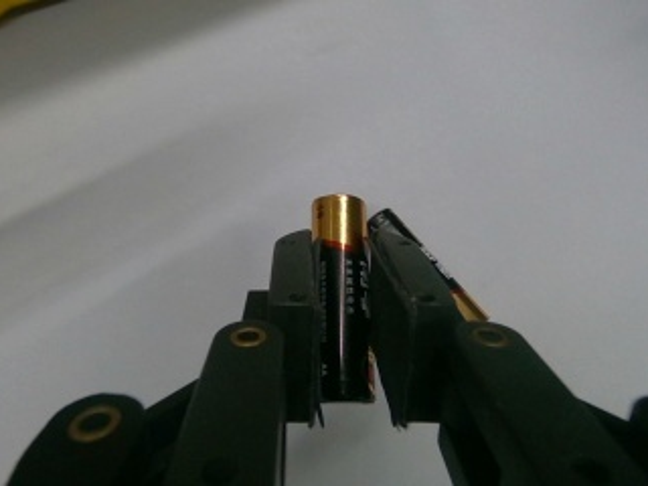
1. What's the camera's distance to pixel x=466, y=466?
Approx. 6.5 centimetres
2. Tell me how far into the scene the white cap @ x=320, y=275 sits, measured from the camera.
Not in this picture
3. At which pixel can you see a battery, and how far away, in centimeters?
x=339, y=294, 9.1 centimetres
